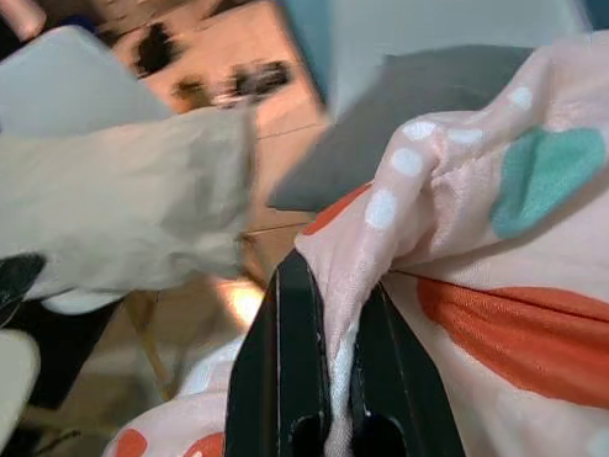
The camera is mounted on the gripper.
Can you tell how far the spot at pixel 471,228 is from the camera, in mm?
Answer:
Estimated at 100 mm.
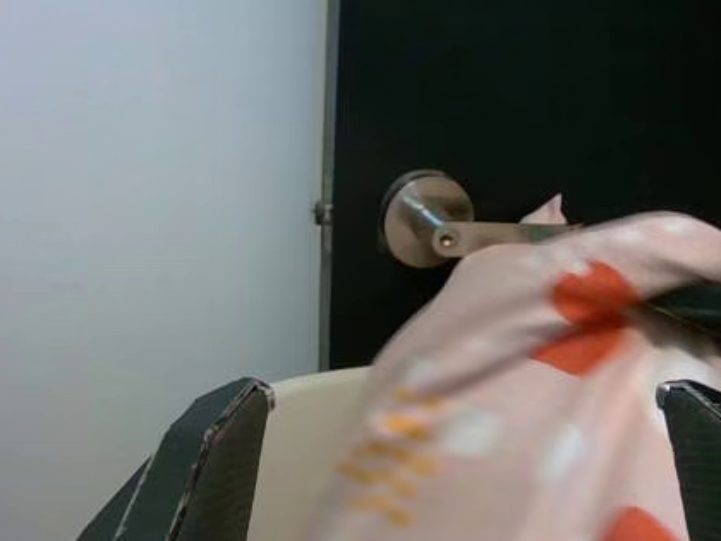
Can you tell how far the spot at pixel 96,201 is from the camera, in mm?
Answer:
Estimated at 528 mm.
